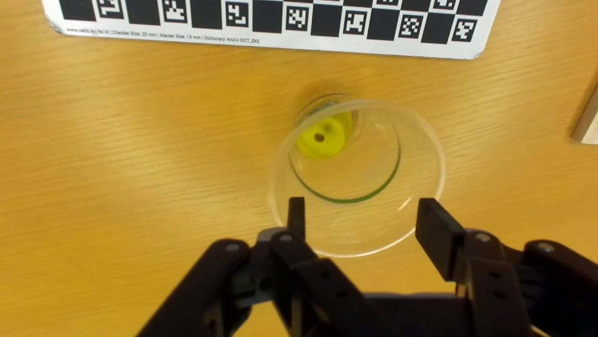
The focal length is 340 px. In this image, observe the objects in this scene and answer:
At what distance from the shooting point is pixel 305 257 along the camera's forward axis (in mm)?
109

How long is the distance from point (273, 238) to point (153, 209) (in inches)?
8.56

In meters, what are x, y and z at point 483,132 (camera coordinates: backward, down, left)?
(-0.295, -0.033, -0.158)

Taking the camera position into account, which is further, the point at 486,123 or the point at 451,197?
the point at 451,197

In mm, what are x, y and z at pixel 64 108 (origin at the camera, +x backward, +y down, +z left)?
(-254, -46, 175)

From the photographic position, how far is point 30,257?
31.6 centimetres

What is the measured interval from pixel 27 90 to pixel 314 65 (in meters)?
0.207

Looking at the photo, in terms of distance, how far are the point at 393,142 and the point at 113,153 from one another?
0.755 ft

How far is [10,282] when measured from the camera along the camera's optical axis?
32.8cm

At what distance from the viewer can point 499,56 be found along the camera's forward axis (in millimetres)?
264

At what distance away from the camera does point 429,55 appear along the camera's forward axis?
0.252 metres

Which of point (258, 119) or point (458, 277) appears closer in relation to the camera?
point (458, 277)

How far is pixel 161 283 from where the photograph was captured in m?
0.346

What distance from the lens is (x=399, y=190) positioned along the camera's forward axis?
31.8 centimetres

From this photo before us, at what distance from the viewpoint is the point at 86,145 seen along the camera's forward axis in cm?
26.9

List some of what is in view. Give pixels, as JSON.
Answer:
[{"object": "clear cup", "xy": [358, 251]}, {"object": "round yellow block", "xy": [322, 140]}]

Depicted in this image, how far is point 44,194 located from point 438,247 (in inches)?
12.10

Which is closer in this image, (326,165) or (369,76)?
(369,76)
